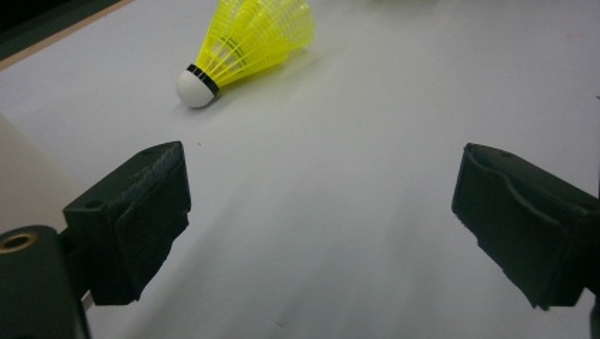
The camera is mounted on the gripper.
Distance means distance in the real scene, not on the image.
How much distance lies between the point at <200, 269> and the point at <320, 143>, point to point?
9.6 cm
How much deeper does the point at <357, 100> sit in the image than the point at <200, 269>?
6.5 cm
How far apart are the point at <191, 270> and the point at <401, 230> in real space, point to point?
9.9 cm
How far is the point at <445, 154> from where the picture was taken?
16.7 cm
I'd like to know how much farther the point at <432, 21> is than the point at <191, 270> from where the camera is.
12.2 cm
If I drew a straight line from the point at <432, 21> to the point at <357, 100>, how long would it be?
12.6 cm
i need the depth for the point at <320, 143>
18.6 cm
